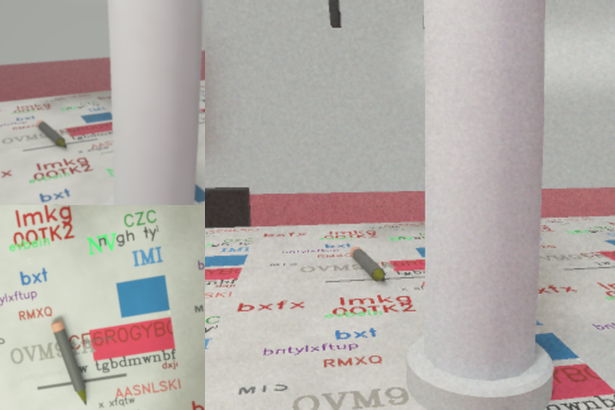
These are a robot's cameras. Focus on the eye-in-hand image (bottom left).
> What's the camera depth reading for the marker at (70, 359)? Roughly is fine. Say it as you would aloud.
Thirty-nine centimetres.
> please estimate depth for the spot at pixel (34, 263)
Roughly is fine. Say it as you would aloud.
Thirty-nine centimetres.
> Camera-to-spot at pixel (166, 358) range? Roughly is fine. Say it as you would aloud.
Forty-one centimetres.
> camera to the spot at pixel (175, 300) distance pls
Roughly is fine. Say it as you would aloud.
Forty-one centimetres.
